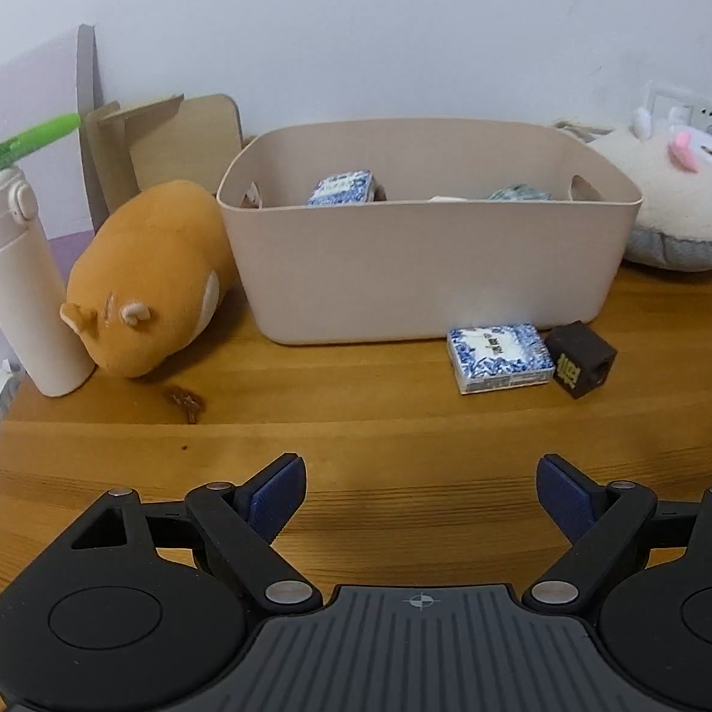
Q: Which side of the blue-and-white tissue pack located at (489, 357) would you tap to send it toward the middle of the picture, left or right?
A: right
Q: Should a rope on the blue-and-white tissue pack be pulled rightwards to centre it in the frame?
A: no
